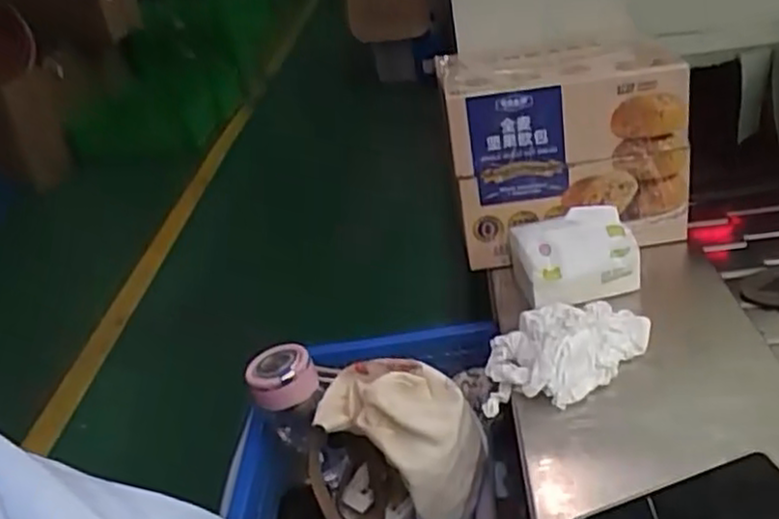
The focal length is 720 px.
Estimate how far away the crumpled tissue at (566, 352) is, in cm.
69.0
